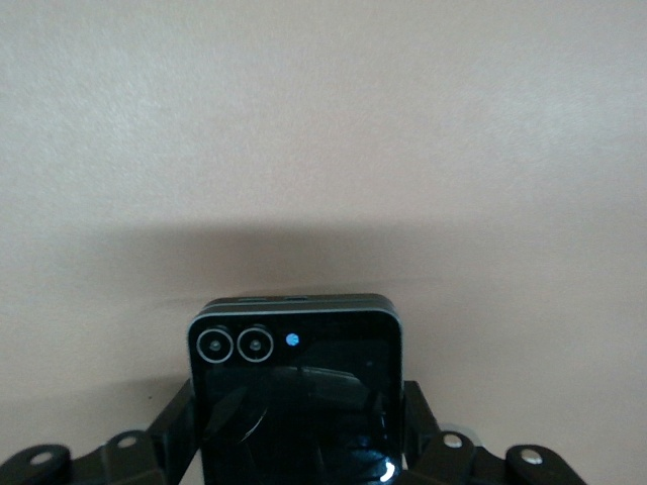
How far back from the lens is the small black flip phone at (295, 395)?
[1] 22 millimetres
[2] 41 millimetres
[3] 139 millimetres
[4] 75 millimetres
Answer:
3
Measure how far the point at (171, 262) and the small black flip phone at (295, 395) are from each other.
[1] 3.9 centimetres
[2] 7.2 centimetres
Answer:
2
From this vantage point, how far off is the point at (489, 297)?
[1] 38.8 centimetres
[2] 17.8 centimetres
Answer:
2
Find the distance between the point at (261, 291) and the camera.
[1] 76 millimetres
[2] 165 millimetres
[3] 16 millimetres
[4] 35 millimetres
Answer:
2
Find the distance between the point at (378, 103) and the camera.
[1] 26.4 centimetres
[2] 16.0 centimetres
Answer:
2
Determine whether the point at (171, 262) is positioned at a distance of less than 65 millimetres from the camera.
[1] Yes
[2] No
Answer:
2
